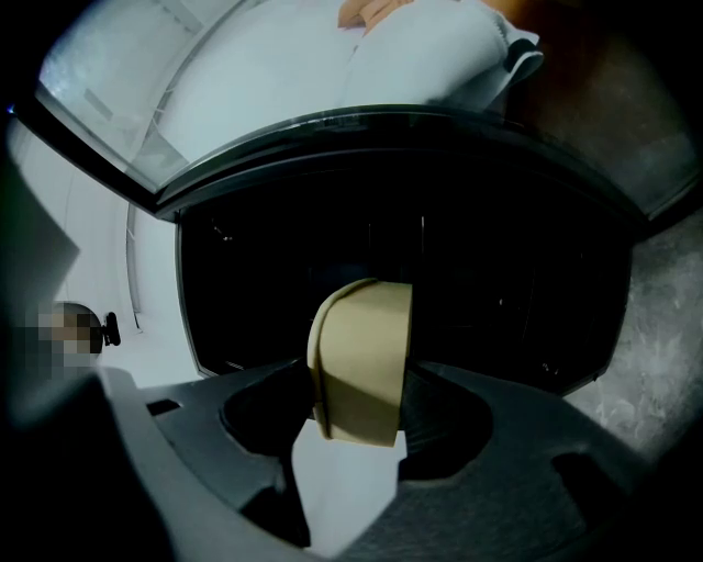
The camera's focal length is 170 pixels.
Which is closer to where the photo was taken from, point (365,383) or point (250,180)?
point (365,383)
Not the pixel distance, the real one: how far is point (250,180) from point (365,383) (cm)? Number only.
21.1
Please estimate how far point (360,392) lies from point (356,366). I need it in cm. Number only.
1.7
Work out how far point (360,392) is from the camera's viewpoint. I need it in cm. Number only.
8.0
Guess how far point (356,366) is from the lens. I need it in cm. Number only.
8.1
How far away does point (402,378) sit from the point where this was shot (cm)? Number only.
7.7
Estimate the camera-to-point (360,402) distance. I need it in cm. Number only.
8.1
